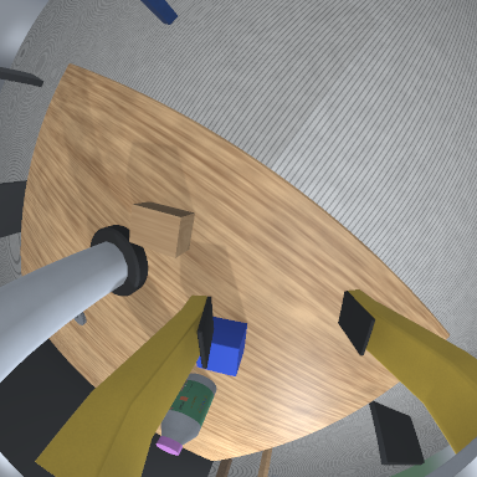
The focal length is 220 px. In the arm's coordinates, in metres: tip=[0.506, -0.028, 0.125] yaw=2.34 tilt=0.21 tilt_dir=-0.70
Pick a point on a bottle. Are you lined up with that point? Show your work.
Bottle: pixel (186, 414)
Where the gripper would land: (284, 263)
Error right in the picture ≈ -0.097 m
Error up in the picture ≈ -0.186 m
Picture right, in the arm's axes = (cos(yaw), sin(yaw)) = (cos(2.34), sin(2.34)) = (-0.696, 0.718)
Picture up, in the arm's axes = (-sin(yaw), cos(yaw)) = (-0.718, -0.696)
Move = error right × picture right + error up × picture up = -0.097 × (-0.696, 0.718) + (-0.186) × (-0.718, -0.696) = (0.201, 0.060) m
Goal = tip + move = (0.506, -0.028) + (0.201, 0.060) = (0.707, 0.032) m
Distance to move = √(0.201² + 0.060²) = 0.210 m
Lined up (within 0.02 m)? 0.210 ≥ 0.02, so no
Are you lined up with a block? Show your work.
Block: pixel (226, 347)
Where the gripper would land: (284, 263)
Error right in the picture ≈ -0.047 m
Error up in the picture ≈ -0.074 m
Picture right, in the arm's axes = (cos(yaw), sin(yaw)) = (cos(2.34), sin(2.34)) = (-0.696, 0.718)
Picture up, in the arm's axes = (-sin(yaw), cos(yaw)) = (-0.718, -0.696)
Move = error right × picture right + error up × picture up = -0.047 × (-0.696, 0.718) + (-0.074) × (-0.718, -0.696) = (0.086, 0.018) m
Goal = tip + move = (0.506, -0.028) + (0.086, 0.018) = (0.592, -0.010) m
Distance to move = √(0.086² + 0.018²) = 0.088 m
Lined up (within 0.02 m)? 0.088 ≥ 0.02, so no
